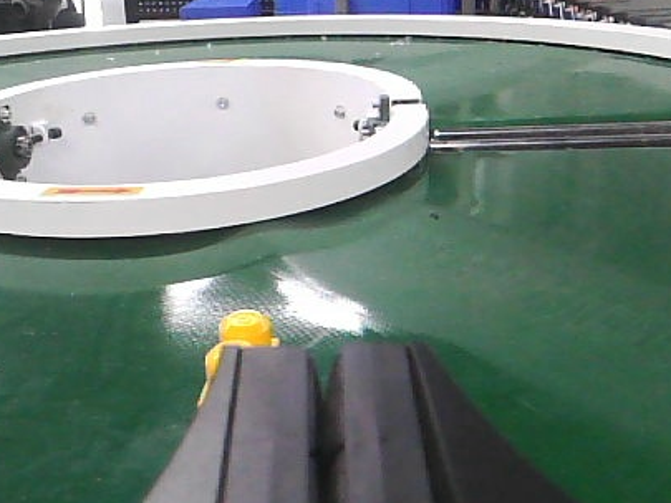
**Question:** Depth reading at point x=454, y=366 in cm? Leave out the unit.
**Answer:** 47.9

**Question:** what depth is point x=366, y=479 at
Use cm. Leave out the unit.
**Answer:** 9.2

**Question:** Estimate how far from the lens point x=418, y=199 is. Use cm. Leave out the unit.
**Answer:** 74.5

**Question:** Would you say point x=539, y=103 lies more than 260 centimetres from where the camera is? Yes or no?
**Answer:** no

**Question:** Depth estimate for point x=413, y=98, please. Use cm. Leave out the unit.
**Answer:** 95.2

**Question:** Based on this photo, what's the distance between point x=413, y=98 and point x=454, y=366 in cm? Leave out the unit.
**Answer:** 53.3

**Question:** What's the length of the vector from point x=539, y=103 to point x=418, y=199 in cm? Leave out the unit.
**Answer:** 41.6

